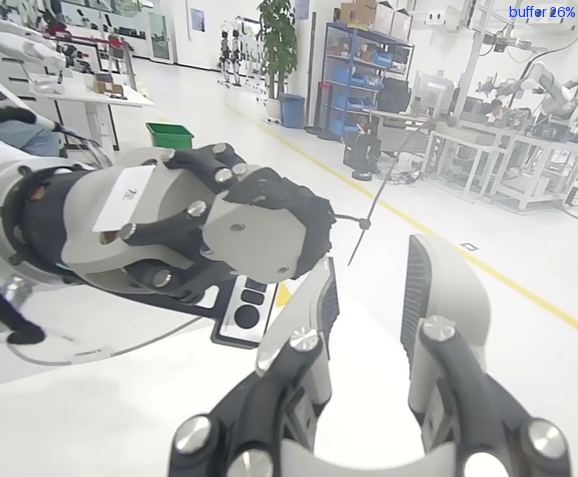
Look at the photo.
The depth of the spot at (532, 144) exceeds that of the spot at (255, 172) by 277.8 centimeters.
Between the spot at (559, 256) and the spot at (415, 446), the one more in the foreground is the spot at (415, 446).
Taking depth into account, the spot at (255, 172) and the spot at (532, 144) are 398.9 centimeters apart.
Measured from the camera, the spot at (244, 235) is 14.0 centimeters away.
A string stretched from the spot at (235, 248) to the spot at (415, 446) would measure 36.9 centimeters.
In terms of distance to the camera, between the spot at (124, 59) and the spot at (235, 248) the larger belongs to the spot at (124, 59).
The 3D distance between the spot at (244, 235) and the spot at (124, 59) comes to 591.0 centimeters.
